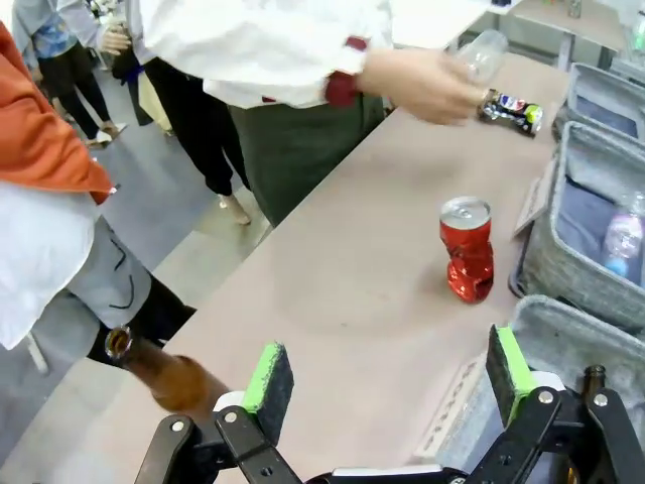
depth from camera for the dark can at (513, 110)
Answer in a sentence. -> Measured from the camera, the dark can at (513, 110) is 57.1 cm away.
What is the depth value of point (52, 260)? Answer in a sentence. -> The distance from the camera to point (52, 260) is 57.2 cm.
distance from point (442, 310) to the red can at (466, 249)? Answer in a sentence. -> The 3D distance between point (442, 310) and the red can at (466, 249) comes to 9.5 cm.
